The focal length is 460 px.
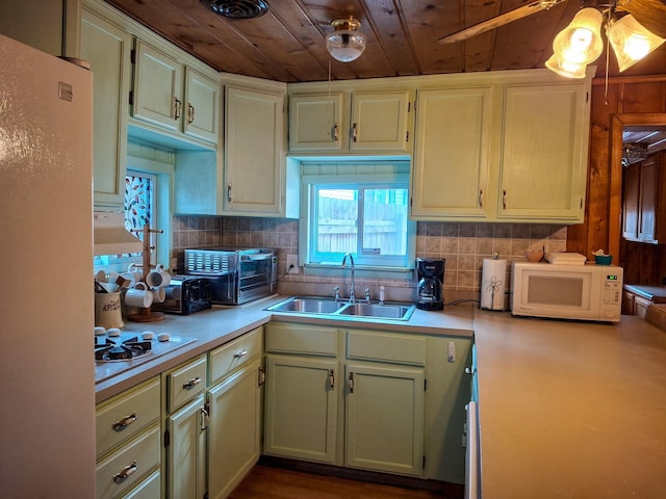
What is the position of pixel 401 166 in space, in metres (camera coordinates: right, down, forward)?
(0.43, -0.52, 2.90)

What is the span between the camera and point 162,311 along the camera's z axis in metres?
2.38

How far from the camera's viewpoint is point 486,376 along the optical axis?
1.53 metres

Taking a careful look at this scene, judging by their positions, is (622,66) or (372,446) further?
(372,446)

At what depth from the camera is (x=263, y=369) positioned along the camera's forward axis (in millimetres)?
2482

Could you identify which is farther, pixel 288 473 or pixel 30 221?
pixel 288 473

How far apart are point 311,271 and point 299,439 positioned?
3.51 feet

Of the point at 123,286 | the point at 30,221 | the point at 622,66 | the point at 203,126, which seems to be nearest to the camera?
the point at 30,221

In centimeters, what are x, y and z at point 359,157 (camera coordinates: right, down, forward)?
(16, -54, 274)

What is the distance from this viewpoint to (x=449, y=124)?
256 centimetres

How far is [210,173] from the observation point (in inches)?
104

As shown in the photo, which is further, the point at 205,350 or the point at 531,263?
the point at 531,263

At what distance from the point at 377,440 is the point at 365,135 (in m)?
1.67

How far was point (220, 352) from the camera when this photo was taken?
6.64ft

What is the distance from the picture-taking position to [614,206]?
2.60 m

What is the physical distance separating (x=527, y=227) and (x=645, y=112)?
0.85 meters

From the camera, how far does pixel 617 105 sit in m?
2.56

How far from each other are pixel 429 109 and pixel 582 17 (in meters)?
1.35

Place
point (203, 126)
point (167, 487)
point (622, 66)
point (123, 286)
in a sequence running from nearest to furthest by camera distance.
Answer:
1. point (622, 66)
2. point (167, 487)
3. point (123, 286)
4. point (203, 126)

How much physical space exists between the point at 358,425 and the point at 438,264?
38.8 inches

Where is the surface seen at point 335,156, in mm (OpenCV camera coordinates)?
(15, -554, 2760)

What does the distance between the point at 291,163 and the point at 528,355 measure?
5.81 feet

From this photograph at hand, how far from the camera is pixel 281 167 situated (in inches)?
109
